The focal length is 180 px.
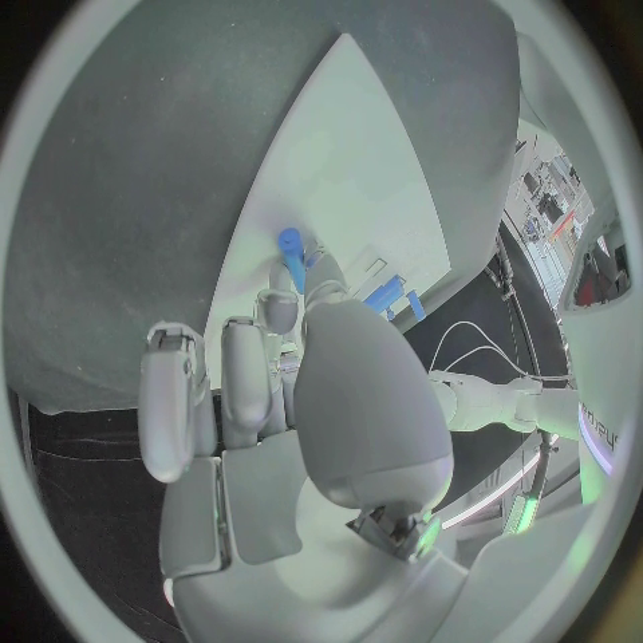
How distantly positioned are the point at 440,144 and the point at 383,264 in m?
0.099

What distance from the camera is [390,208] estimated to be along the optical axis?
0.126 m

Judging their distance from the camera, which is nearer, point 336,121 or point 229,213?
point 336,121

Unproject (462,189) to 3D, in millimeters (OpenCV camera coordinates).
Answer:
(158, -112, 136)

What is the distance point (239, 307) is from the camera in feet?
0.487

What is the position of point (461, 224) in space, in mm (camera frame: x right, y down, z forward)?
(204, -107, 190)

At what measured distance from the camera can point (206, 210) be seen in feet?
0.261

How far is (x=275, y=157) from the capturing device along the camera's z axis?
0.071 m

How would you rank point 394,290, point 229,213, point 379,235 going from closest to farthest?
point 229,213 → point 379,235 → point 394,290

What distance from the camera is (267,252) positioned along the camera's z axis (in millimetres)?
117

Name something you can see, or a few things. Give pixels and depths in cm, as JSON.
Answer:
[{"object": "board", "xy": [363, 176], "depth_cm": 9.6}]

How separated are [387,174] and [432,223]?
0.099 metres

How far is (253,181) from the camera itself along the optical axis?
0.080 m

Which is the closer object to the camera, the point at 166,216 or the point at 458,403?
the point at 166,216

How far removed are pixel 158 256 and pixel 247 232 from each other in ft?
0.185

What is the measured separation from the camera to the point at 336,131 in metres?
0.071

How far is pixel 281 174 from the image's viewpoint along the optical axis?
0.080m
